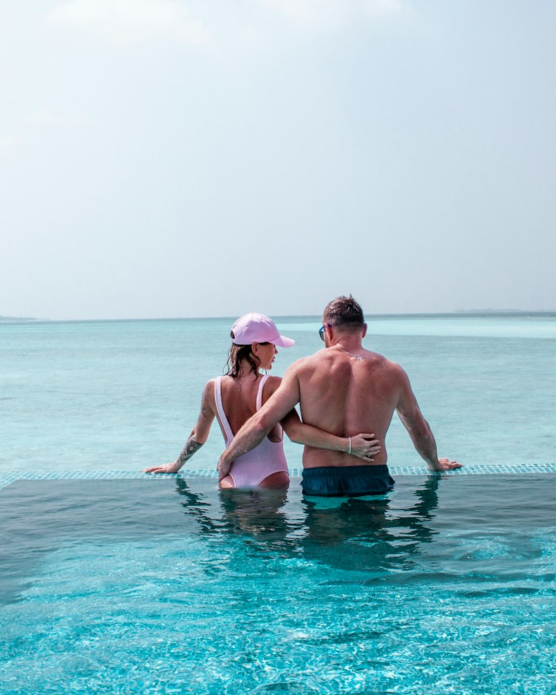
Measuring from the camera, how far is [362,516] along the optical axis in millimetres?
4095

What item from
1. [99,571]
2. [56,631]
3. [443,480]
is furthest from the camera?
[443,480]

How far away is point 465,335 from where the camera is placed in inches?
1491

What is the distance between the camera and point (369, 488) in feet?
13.9

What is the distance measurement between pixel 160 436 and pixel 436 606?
575 cm

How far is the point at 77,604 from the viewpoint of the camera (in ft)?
10.2

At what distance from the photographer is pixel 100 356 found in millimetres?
26037

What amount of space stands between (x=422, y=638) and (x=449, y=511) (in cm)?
164

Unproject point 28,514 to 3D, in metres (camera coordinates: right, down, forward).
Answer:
(-1.40, 0.94, 4.45)

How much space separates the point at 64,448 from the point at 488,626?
5751mm

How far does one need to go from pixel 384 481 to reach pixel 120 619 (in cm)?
176

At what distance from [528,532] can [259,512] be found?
138 cm

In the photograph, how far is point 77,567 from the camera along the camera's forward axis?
3517 mm

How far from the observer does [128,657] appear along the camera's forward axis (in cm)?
265

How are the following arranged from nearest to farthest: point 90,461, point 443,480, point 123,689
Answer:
point 123,689 < point 443,480 < point 90,461

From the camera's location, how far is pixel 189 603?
310 centimetres

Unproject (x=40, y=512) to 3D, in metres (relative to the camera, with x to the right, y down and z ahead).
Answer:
(-1.34, 0.93, 4.49)

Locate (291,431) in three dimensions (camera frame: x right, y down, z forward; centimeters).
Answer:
(7, 43, 403)

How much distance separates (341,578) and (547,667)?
97cm

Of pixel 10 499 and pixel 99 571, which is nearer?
pixel 99 571

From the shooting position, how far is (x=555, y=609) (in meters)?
2.91

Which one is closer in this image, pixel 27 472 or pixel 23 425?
pixel 27 472

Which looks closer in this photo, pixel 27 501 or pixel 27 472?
pixel 27 501
